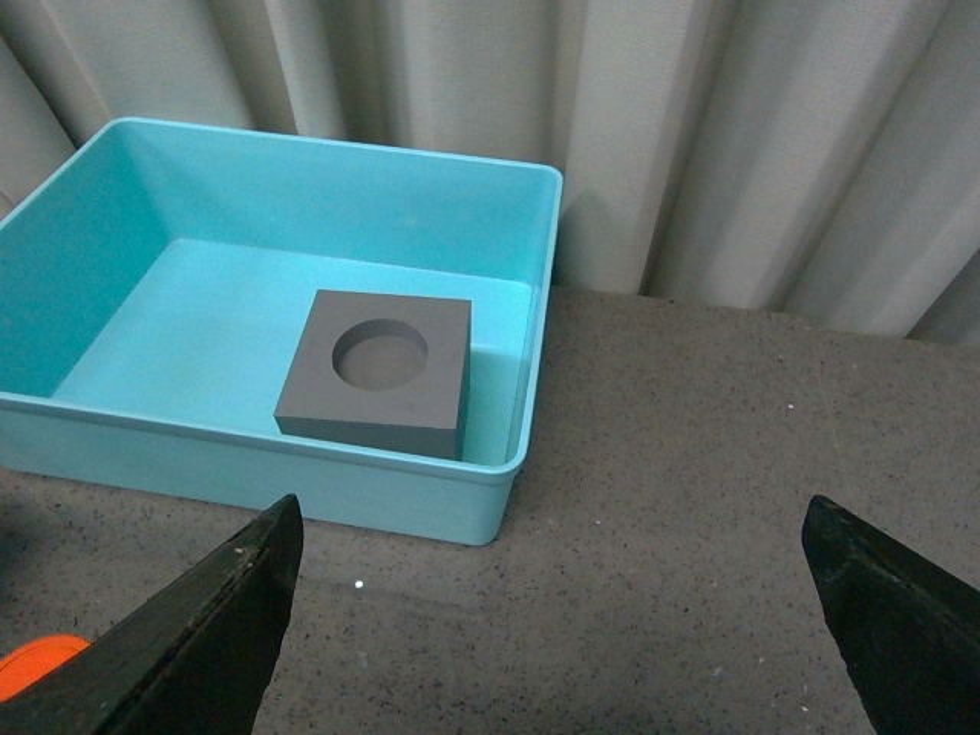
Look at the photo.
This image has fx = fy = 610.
Operator: Check whether the square-recess cube at (x=378, y=371) lies right of the TCP. (Y/N)
Robot: N
Operator: Along the gripper's pointing direction, would the square-recess cube at (x=378, y=371) lie beyond a 43 centimetres advance? (Y/N)
Robot: N
